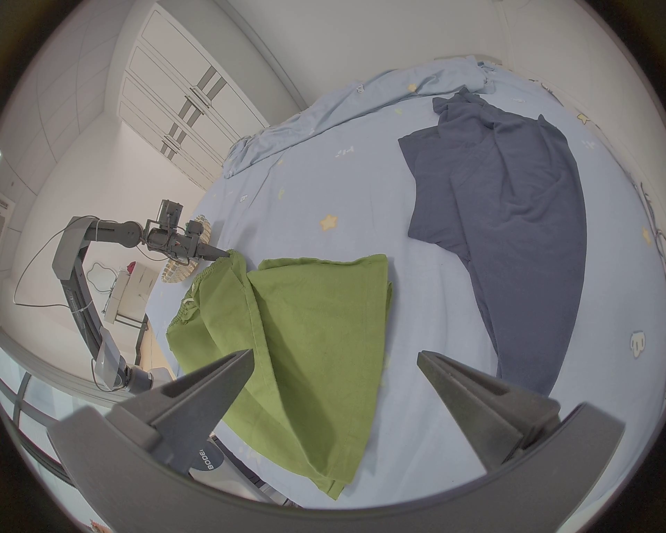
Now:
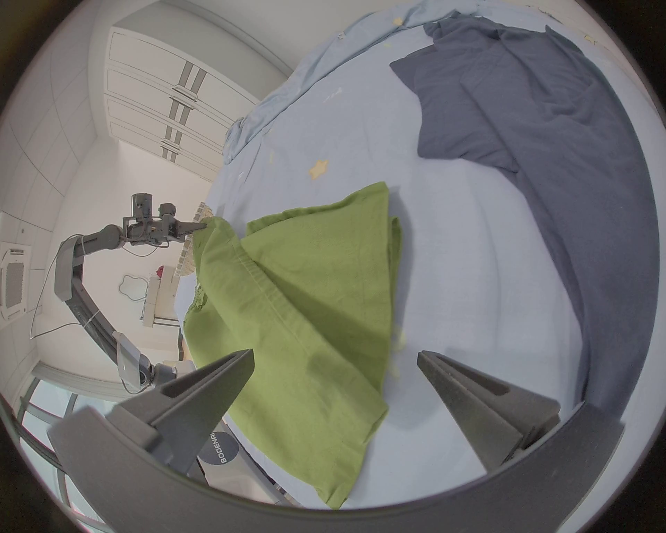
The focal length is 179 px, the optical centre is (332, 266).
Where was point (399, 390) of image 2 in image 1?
[383, 392]
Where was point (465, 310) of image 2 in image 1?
[425, 343]
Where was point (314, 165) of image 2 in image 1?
[324, 217]
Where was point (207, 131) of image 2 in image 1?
[211, 139]
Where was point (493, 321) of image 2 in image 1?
[441, 350]
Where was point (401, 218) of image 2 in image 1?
[393, 281]
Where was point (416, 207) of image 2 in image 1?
[401, 274]
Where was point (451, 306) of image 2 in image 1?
[417, 340]
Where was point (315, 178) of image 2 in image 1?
[325, 229]
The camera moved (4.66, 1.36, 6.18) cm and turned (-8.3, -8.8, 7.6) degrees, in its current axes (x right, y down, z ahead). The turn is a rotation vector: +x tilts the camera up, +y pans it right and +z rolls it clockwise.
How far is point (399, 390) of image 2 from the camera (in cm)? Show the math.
In image 1: (383, 392)
Lens distortion: too large to triangulate
Depth by eye ≈ 10.1 cm
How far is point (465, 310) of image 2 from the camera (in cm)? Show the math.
In image 1: (425, 343)
Lens distortion: too large to triangulate
Depth by eye ≈ 9.2 cm
